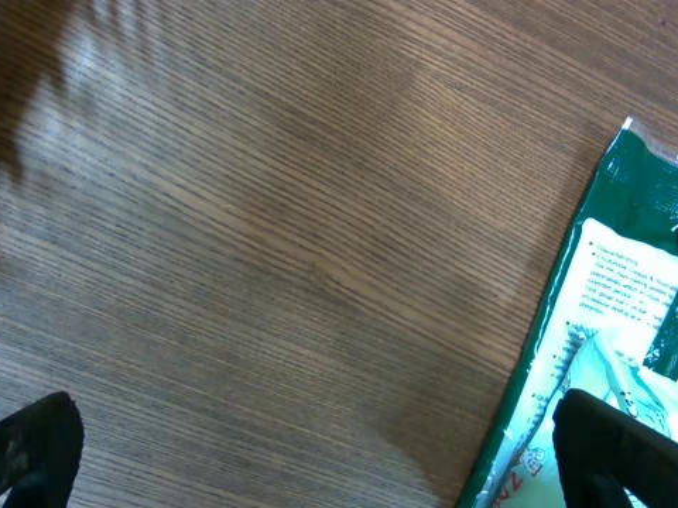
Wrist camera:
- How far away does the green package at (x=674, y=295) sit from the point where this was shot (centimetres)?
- 20.9 centimetres
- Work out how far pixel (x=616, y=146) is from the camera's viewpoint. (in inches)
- 8.2 inches
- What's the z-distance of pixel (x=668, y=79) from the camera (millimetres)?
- 212 millimetres
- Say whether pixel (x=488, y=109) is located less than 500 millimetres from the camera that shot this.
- Yes
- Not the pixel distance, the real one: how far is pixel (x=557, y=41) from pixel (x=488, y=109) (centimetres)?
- 4.4 centimetres
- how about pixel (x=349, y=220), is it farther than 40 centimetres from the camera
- No
